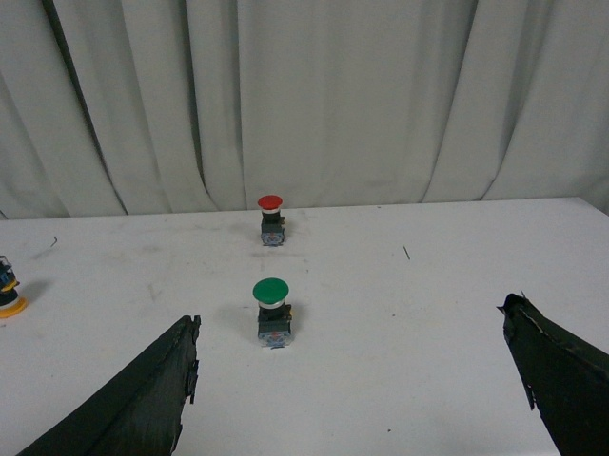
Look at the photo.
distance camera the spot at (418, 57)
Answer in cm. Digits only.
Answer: 56
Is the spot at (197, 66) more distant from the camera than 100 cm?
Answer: No
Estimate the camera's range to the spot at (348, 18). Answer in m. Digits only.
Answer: 0.52
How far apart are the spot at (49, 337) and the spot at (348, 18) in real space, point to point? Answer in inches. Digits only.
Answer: 22
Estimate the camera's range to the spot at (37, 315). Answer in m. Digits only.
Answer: 0.49
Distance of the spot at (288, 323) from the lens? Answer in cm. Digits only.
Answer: 41
